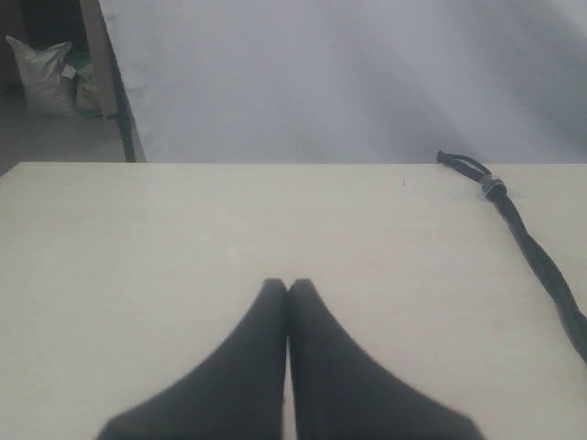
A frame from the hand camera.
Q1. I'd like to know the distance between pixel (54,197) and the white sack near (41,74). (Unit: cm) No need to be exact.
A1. I'd say 253 cm.

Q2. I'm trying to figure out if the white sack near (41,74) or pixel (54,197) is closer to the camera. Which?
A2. Pixel (54,197), I think.

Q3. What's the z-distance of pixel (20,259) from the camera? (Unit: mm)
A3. Roughly 476 mm.

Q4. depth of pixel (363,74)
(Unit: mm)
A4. It's 914 mm away.

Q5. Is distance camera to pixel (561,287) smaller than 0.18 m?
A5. No

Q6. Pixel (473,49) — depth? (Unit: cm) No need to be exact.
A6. I'd say 89 cm.

